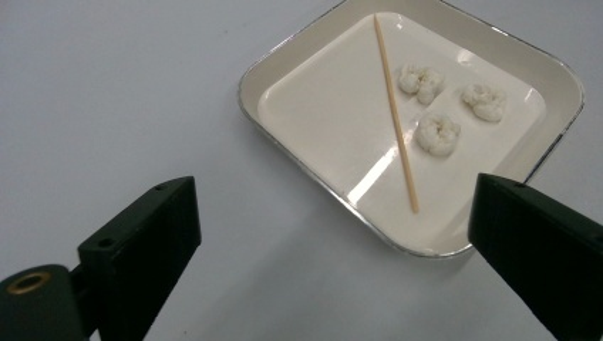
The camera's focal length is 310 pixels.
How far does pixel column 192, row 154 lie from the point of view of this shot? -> Estimated at 177 millimeters.
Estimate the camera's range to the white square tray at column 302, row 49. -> It's roughly 198 millimeters from the lens.
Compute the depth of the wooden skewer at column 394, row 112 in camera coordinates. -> It's roughly 181 millimeters from the lens.
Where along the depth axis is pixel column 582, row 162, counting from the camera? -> Roughly 164 millimeters from the viewpoint.
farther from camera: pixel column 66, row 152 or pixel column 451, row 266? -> Pixel column 66, row 152 is further.
